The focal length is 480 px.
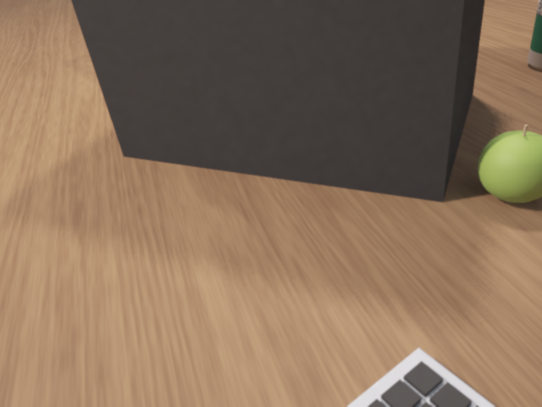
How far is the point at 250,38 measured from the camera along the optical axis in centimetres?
42.9

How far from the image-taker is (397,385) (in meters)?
0.27

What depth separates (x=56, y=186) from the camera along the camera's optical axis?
21.70 inches

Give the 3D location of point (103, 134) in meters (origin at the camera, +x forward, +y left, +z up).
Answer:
(0.656, 0.228, 0.094)

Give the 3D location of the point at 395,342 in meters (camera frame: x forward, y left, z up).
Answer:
(0.317, -0.084, -0.093)

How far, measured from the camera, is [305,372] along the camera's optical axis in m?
0.31

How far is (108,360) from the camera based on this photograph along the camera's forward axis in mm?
335

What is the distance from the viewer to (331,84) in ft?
1.38

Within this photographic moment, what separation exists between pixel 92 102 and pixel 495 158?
61.1 centimetres

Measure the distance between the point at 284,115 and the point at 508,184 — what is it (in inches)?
8.25

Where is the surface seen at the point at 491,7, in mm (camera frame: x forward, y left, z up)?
(965, -455, 404)

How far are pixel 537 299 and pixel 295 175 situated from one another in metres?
0.25

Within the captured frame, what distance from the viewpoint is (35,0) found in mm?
1655

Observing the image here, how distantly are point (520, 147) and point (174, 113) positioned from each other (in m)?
0.34

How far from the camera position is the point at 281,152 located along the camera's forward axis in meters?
0.48

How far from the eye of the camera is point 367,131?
1.412 ft

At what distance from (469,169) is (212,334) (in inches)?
12.13

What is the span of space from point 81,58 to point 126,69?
545 millimetres

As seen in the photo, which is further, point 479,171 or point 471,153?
point 471,153

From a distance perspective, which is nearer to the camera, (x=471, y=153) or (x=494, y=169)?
(x=494, y=169)
